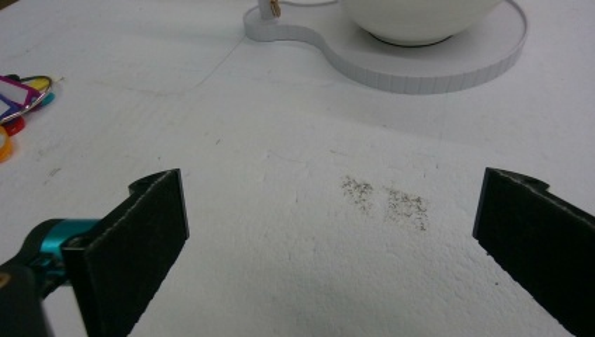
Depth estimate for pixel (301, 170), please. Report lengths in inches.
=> about 7.7 inches
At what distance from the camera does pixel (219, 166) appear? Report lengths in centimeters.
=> about 20.9 centimeters
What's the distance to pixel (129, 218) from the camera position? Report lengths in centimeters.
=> about 6.6 centimeters
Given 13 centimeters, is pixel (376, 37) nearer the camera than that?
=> no
